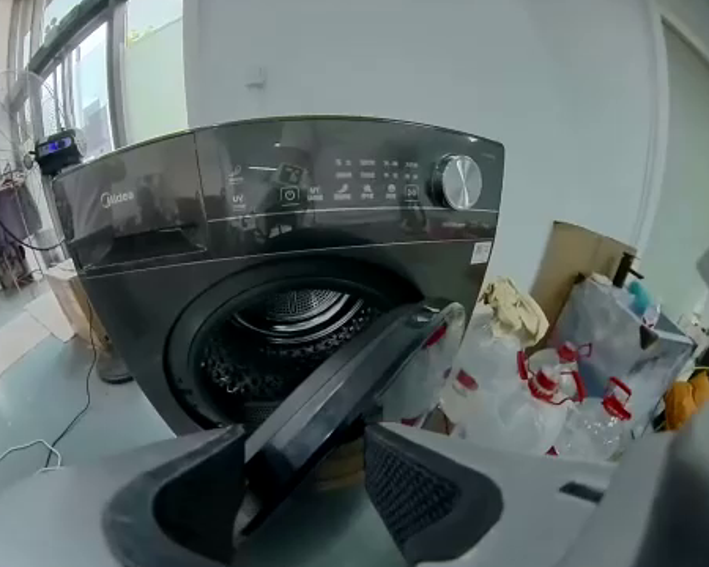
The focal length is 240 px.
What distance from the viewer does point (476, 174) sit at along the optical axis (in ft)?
0.916

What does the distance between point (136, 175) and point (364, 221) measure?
0.251m

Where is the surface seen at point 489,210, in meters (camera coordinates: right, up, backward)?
(0.195, 0.106, -0.331)

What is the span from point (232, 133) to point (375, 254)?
203 millimetres

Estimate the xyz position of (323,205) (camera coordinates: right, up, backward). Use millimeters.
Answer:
(-30, 83, -247)

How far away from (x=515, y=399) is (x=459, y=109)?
1014 mm

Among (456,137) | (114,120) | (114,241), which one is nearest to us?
(114,241)

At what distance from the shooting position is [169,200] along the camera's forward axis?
0.641 ft

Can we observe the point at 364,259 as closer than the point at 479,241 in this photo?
Yes

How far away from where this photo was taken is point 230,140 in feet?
0.635

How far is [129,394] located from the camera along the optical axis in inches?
26.53

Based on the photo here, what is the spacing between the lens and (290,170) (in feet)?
0.731

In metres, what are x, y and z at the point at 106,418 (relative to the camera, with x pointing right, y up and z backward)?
(-1.014, -0.553, -0.562)

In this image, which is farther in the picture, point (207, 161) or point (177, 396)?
point (177, 396)

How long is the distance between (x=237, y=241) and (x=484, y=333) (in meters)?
0.821

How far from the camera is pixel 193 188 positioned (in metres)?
0.199

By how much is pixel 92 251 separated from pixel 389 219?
1.194ft

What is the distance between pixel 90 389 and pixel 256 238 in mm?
1289

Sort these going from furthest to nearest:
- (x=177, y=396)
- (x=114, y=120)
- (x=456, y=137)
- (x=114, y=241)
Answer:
(x=114, y=120) → (x=177, y=396) → (x=456, y=137) → (x=114, y=241)

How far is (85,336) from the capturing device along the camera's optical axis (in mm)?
837

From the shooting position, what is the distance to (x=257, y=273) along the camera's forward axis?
26.0 cm

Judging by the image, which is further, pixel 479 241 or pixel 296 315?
pixel 296 315

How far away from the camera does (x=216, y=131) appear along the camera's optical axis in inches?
7.31
